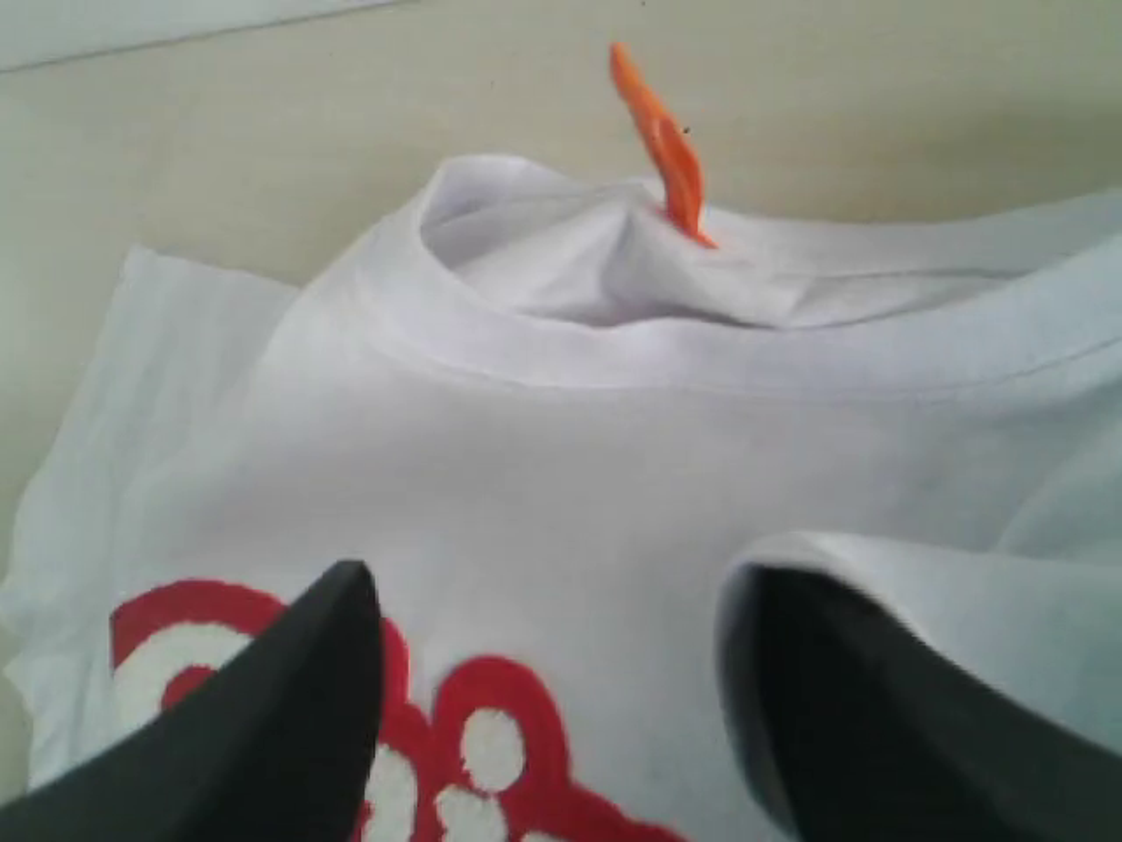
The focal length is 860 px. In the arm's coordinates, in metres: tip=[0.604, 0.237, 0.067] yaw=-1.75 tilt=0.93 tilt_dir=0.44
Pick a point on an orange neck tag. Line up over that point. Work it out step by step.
Orange neck tag: pixel (658, 148)
Going straight down, the gripper lands at: (755, 651)
Error right in the image ≈ 0.012 m, ignoring height (the point only appears left of the landing spot because of the viewpoint)
Error up in the image ≈ 0.078 m
Image right, in the arm's axes = (cos(yaw), sin(yaw)) = (cos(-1.75), sin(-1.75)) = (-0.178, -0.984)
Image up, in the arm's axes = (-sin(yaw), cos(yaw)) = (0.984, -0.178)
Move = error right × image right + error up × image up = 0.012 × (-0.178, -0.984) + 0.078 × (0.984, -0.178) = (0.075, -0.026) m
Goal = tip + move = (0.604, 0.237) + (0.075, -0.026) = (0.679, 0.211) m
Distance to move = √(0.075² + (-0.026)²) = 0.079 m
Lined up to begin with (within 0.02 m)? 0.079 ≥ 0.02, so no
